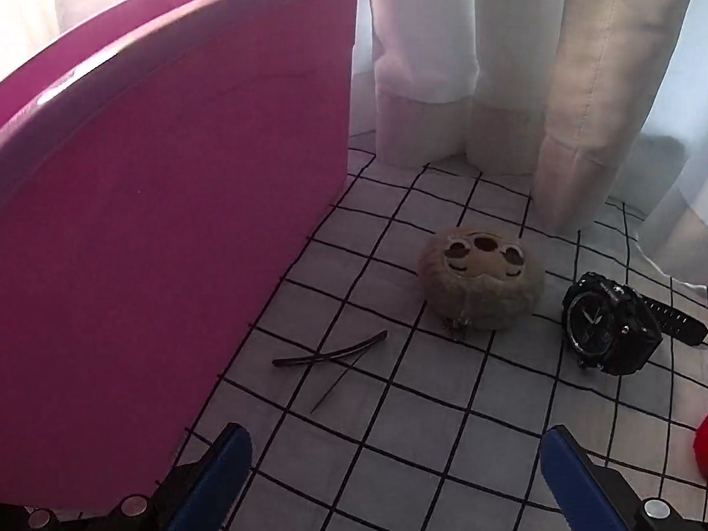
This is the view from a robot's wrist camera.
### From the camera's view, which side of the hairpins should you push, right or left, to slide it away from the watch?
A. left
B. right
B

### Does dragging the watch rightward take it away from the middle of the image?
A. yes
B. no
A

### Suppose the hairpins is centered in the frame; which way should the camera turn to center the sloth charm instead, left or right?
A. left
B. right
B

